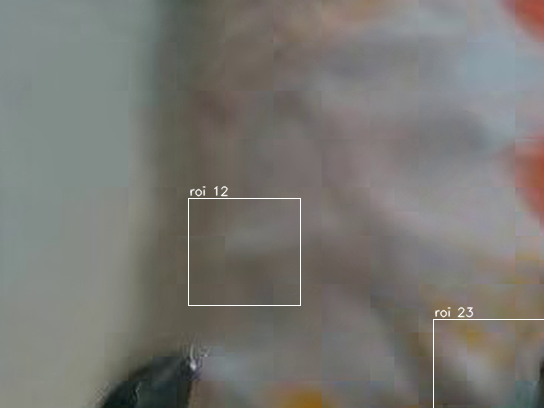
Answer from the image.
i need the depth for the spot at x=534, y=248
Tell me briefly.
The camera is 0.122 m from the spot at x=534, y=248.
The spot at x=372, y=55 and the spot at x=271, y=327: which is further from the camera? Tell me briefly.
That's the spot at x=372, y=55.
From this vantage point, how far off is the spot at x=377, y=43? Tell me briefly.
Maybe 0.179 m.
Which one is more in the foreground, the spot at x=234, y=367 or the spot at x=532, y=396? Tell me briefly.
the spot at x=532, y=396
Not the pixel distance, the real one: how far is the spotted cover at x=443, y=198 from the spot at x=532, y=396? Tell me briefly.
0.045 m or so.
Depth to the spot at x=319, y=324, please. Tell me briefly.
About 0.125 m from the camera.
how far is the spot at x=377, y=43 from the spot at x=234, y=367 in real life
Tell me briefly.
Somewhere around 0.103 m.
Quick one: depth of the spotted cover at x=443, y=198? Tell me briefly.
I'd estimate 0.130 m.
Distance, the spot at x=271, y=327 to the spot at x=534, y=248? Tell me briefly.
roughly 0.058 m
